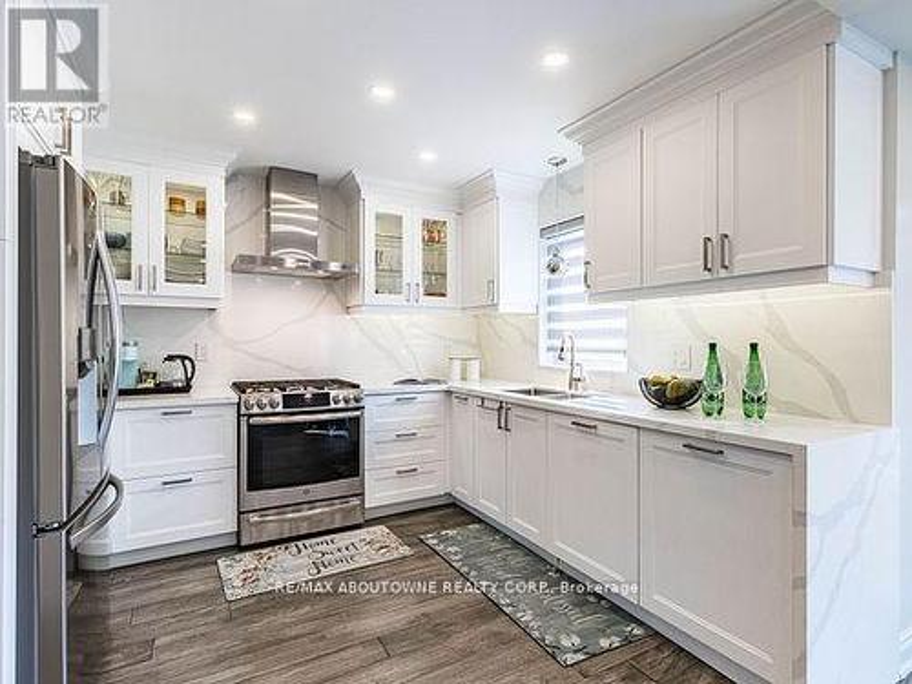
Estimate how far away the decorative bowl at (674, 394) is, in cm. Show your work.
Edges: (639, 389), (702, 393)
Physical span ≈ 29.7 cm
Span in the image = √((702 − 639)² + (393 − 389)²) = 63 px
Focal length ≈ 500 px
Depth = focal length × physical span / span in the image = 500 × 29.7 / 63 = 235.7 cm
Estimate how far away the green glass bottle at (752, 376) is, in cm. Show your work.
Edges: (754, 341), (754, 420)
Physical span ≈ 32.6 cm
Span in the image = 420 − 341 = 79 px
Depth = focal length × physical span / span in the image = 500 × 32.6 / 79 = 206.3 cm
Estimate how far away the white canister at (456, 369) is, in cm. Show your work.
Edges: (455, 356), (455, 382)
Physical span ≈ 20.7 cm
Span in the image = 382 − 356 = 26 px
Depth = focal length × physical span / span in the image = 500 × 20.7 / 26 = 398.1 cm
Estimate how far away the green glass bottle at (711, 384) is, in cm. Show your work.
Edges: (713, 341), (712, 418)
Physical span ≈ 33.4 cm
Span in the image = √((713 − 712)² + (418 − 341)²) = 77 px
Depth = focal length × physical span / span in the image = 500 × 33.4 / 77 = 216.9 cm
